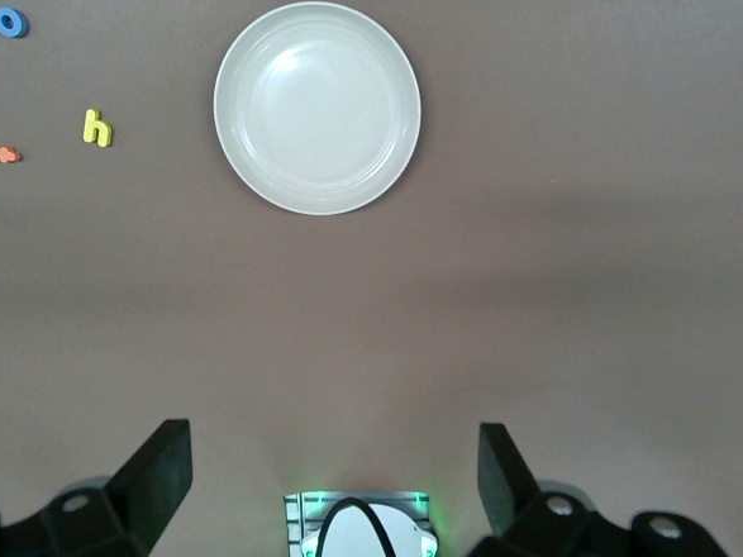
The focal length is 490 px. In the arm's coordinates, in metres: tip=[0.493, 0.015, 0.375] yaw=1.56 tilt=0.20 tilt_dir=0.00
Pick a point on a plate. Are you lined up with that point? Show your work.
Plate: at (319, 104)
Spot straight below the gripper: (356, 205)
Gap right in the image ≈ -0.035 m
Gap up in the image ≈ 0.100 m
Image right, in the arm's axes = (cos(yaw), sin(yaw)) = (cos(1.56), sin(1.56)) = (0.011, 1.000)
Image up, in the arm's axes = (-sin(yaw), cos(yaw)) = (-1.000, 0.011)
Move = gap right · image right + gap up · image up = -0.035 · (0.011, 1.000) + 0.100 · (-1.000, 0.011) = (-0.100, -0.034) m
Target = tip + move = (0.493, 0.015) + (-0.100, -0.034) = (0.393, -0.019) m
Length of the move = √((-0.100)² + (-0.034)²) = 0.106 m
Lined up (within 0.02 m)? 0.106 ≥ 0.02, so no
